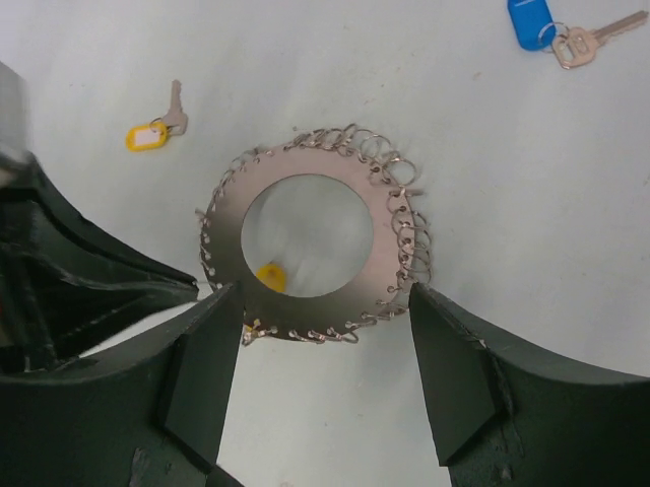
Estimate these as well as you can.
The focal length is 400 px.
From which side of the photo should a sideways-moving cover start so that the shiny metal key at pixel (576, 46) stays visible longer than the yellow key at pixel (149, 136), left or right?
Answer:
Left.
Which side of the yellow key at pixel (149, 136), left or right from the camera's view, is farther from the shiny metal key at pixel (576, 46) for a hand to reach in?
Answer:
Left.
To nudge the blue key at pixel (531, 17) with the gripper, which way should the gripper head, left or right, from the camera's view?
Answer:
Right.
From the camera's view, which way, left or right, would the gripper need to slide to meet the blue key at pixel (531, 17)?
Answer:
Right.
